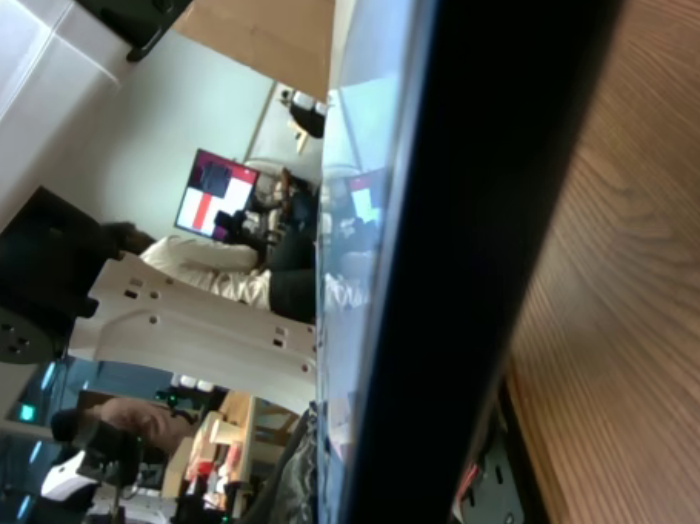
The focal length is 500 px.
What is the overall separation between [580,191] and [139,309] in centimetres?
39.0

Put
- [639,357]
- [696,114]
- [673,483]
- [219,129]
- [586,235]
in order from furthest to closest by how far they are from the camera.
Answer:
[219,129] → [586,235] → [696,114] → [639,357] → [673,483]

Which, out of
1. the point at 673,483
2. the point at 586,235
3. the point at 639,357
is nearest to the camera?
the point at 673,483

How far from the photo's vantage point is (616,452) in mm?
335

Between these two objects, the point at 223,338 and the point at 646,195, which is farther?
the point at 646,195

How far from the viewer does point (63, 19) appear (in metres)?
0.193

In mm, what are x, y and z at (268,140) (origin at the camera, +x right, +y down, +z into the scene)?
(-578, -869, 3574)

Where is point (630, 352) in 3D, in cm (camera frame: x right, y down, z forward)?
(20.1, 6.5, 35.1)

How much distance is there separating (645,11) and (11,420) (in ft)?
14.825

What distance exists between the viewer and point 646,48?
0.440 meters

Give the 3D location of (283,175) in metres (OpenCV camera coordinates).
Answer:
(-0.390, -0.514, 2.982)

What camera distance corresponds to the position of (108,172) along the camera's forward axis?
140.45 inches

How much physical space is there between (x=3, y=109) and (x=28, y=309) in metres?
0.129

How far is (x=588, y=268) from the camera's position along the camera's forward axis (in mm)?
418

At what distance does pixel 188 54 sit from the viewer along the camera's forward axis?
3.356 meters

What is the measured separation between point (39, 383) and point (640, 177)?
457.8cm

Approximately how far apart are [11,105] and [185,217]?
246.3 cm

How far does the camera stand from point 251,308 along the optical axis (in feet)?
1.214

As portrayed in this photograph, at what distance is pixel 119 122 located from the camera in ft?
11.377

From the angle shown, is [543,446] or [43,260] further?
[543,446]

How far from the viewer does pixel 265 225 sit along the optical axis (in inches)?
96.34

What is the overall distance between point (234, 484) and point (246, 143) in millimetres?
2630
